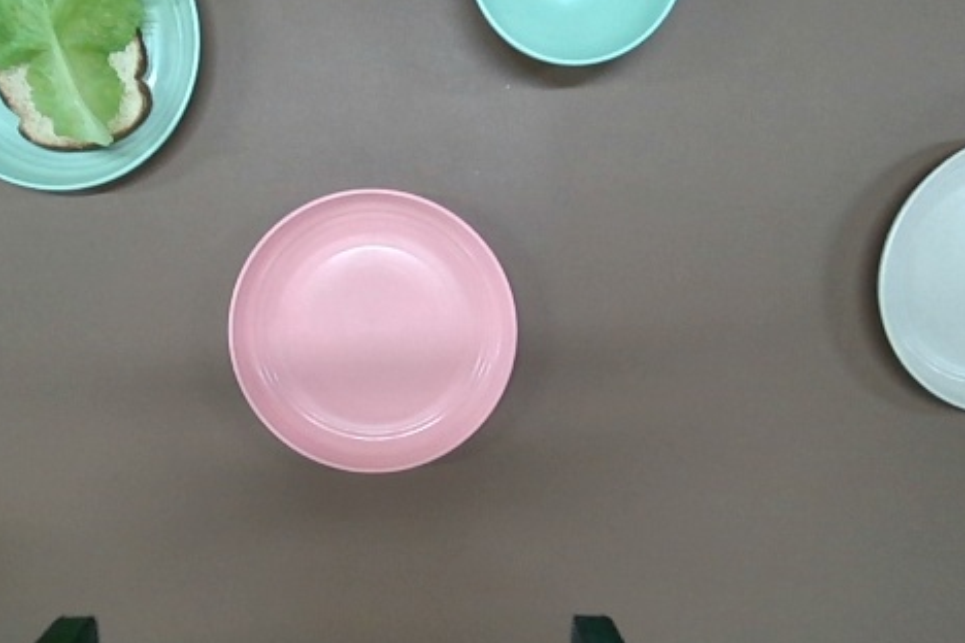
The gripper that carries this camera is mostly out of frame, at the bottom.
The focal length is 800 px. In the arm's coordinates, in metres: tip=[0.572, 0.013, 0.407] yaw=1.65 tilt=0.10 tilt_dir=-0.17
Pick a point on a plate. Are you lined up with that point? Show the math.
Plate: pixel (374, 328)
Where the gripper would land: (388, 310)
Gap right in the image: about -0.011 m
Gap up in the image: about -0.013 m
Image right, in the arm's axes = (cos(yaw), sin(yaw)) = (cos(1.65), sin(1.65)) = (-0.079, 0.997)
Image up, in the arm's axes = (-sin(yaw), cos(yaw)) = (-0.997, -0.079)
Move = gap right * image right + gap up * image up = -0.011 * (-0.079, 0.997) + (-0.013) * (-0.997, -0.079) = (0.014, -0.010) m
Target = tip + move = (0.572, 0.013) + (0.014, -0.010) = (0.586, 0.003) m
Distance to move = sqrt(0.014^2 + (-0.010)^2) = 0.017 m
Lined up (within 0.02 m)? 0.017 < 0.02, so yes
